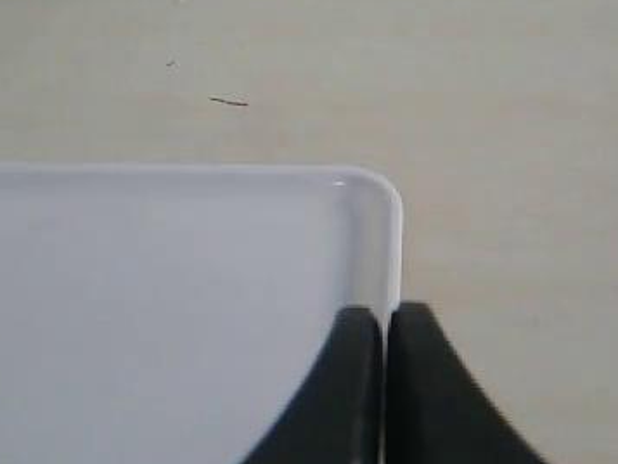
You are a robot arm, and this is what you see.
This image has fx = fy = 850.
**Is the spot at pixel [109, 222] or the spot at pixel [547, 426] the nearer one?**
the spot at pixel [547, 426]

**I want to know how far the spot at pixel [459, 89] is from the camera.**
approx. 46.7 centimetres

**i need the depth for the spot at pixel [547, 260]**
approx. 36.5 centimetres

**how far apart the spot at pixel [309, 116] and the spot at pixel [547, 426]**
approx. 21.8 centimetres

